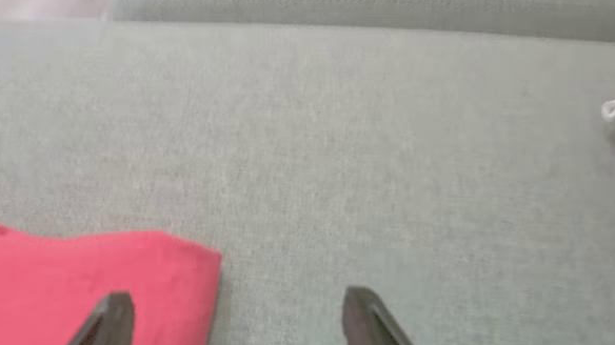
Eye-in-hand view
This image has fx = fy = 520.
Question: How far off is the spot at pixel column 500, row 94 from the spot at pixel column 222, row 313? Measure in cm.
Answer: 20.9 cm

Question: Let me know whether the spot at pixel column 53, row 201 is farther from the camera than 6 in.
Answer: Yes

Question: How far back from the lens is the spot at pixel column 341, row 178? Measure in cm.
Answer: 24.6 cm

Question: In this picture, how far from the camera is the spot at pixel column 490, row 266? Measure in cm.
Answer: 21.3 cm

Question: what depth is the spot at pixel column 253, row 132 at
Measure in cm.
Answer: 27.0 cm

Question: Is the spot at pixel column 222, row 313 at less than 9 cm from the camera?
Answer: No

